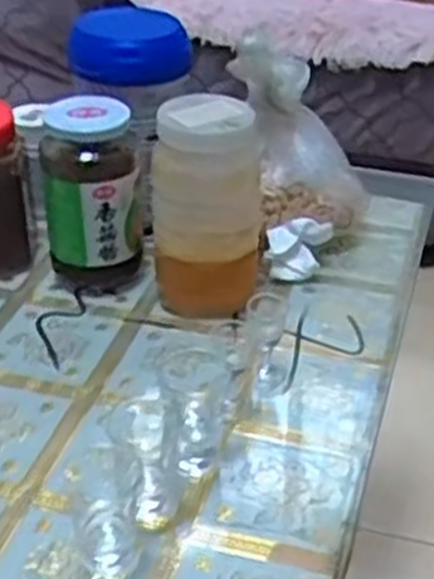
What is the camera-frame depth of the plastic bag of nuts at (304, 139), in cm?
80.4
